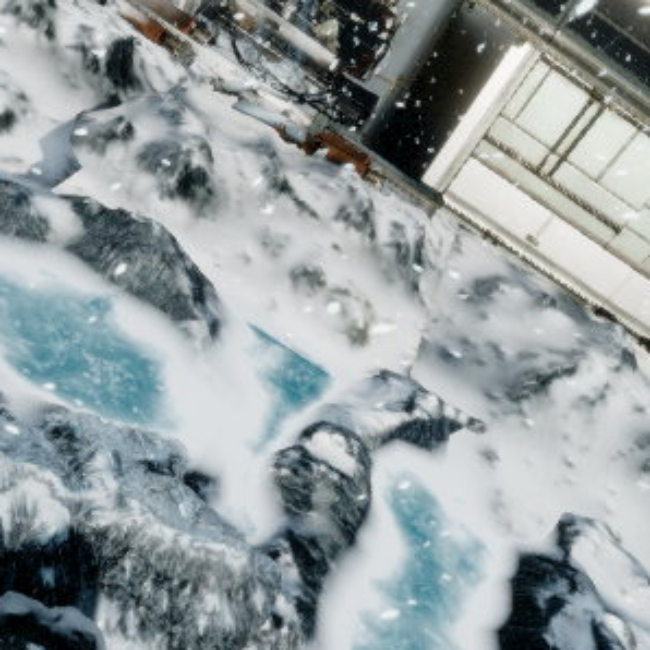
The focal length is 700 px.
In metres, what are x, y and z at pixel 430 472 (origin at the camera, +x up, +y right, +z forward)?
(-1.74, 1.21, 8.00)

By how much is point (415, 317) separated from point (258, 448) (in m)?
4.17

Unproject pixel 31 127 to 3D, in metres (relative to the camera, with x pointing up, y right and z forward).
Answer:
(2.27, -3.48, 8.48)

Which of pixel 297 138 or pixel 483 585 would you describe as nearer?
pixel 483 585

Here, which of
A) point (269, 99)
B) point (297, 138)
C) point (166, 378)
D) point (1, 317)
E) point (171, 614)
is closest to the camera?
point (171, 614)

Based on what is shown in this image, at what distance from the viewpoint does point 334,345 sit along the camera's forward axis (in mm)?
8769

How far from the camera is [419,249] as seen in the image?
10.5 metres

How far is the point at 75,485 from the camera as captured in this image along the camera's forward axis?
4478 millimetres

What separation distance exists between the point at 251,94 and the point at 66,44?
10.2ft

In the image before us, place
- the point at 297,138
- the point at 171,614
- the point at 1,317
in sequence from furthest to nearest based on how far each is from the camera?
the point at 297,138 > the point at 1,317 > the point at 171,614

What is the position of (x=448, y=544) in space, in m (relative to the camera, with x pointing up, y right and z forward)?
(-2.36, 1.31, 7.26)

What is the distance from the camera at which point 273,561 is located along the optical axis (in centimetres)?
509

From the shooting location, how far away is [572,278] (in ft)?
43.6

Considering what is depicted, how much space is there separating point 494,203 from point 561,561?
23.7 ft

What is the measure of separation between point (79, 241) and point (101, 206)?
76cm

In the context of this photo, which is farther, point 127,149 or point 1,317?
point 127,149

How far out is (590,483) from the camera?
359 inches

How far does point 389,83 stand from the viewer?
40.8ft

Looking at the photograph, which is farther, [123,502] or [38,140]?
[38,140]

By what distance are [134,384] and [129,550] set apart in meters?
2.53

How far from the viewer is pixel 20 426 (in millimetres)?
5003

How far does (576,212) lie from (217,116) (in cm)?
643

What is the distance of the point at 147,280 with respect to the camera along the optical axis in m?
7.36
